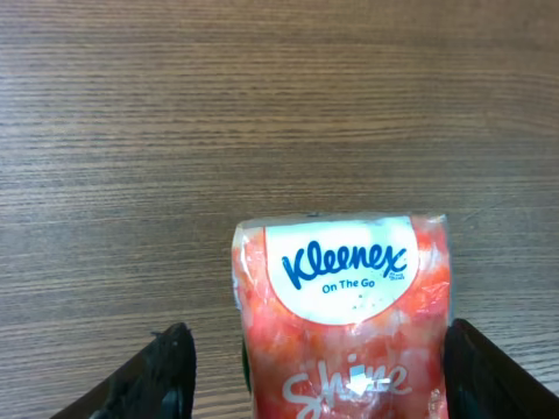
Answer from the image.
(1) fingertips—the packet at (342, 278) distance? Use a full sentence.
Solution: Measured at the fingertips, my distance to the packet at (342, 278) is 0.9 in.
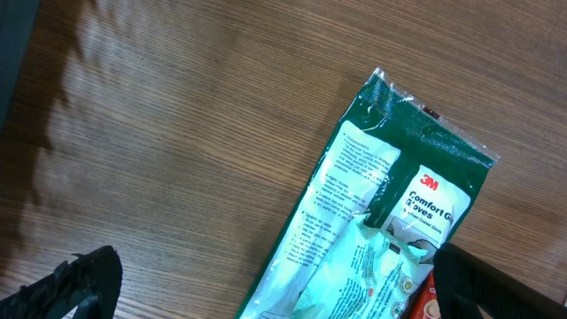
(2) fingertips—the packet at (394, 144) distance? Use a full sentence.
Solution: Measured at the fingertips, my distance to the packet at (394, 144) is 6.5 in.
